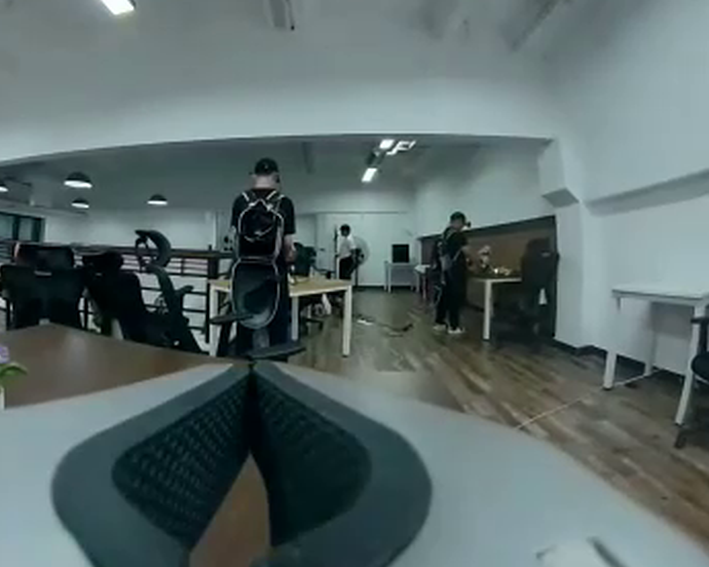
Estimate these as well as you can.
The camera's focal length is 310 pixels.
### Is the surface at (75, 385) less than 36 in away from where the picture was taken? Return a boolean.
True

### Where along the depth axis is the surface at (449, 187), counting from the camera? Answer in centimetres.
~516.3 cm.

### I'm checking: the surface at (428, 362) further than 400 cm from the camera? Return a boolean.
False

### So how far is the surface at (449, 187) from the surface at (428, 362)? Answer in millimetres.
~3183 mm.

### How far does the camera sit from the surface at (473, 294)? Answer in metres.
~5.385 m.

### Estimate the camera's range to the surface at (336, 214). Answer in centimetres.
~506.3 cm.

